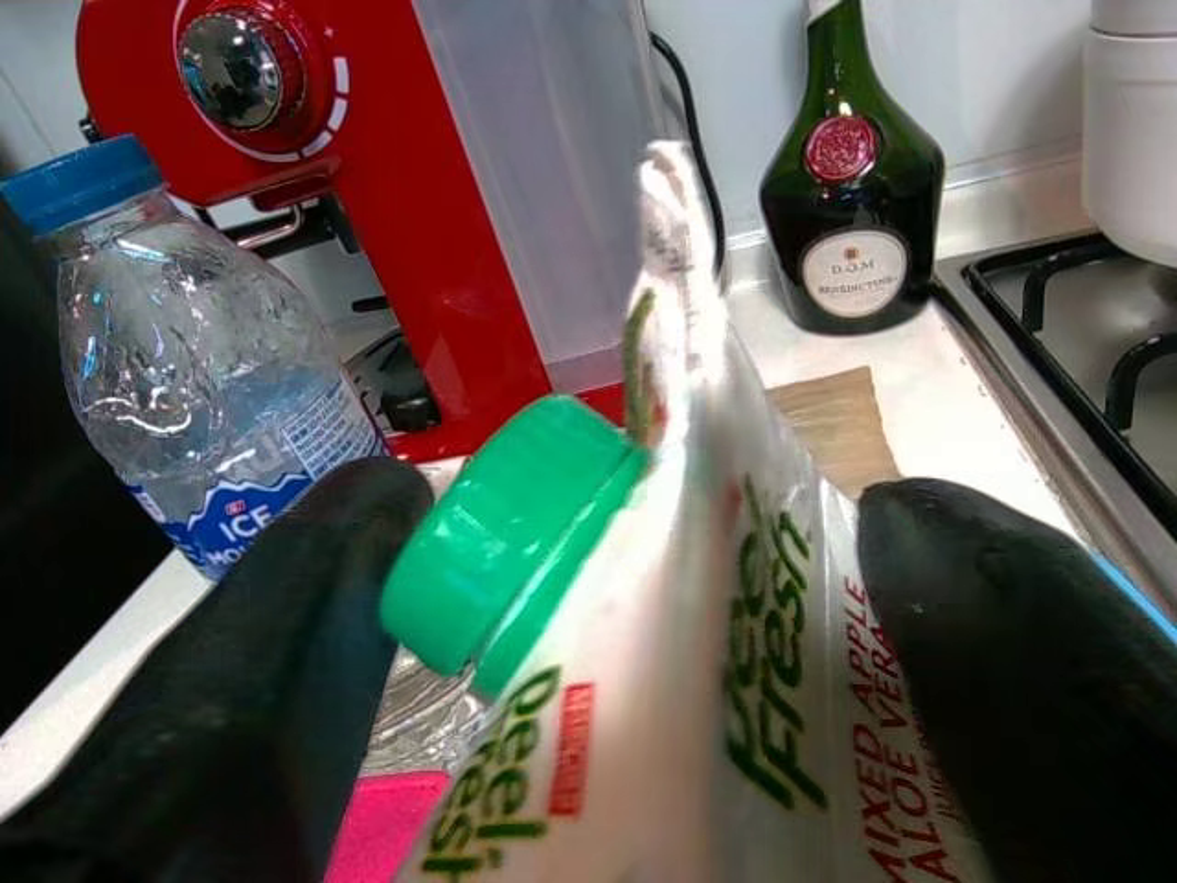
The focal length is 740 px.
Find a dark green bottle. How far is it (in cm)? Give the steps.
Pixel: (852, 194)
Edges: (833, 333), (868, 48)
Apparent size = √((868 − 833)² + (333 − 48)²) = 287 px
Real size ≈ 14.1 cm
Distance = focal length × real size / apparent size = 740 × 14.1 / 287 = 36.4 cm
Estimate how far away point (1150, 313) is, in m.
0.317
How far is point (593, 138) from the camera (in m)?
0.328
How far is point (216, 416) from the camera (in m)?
0.176
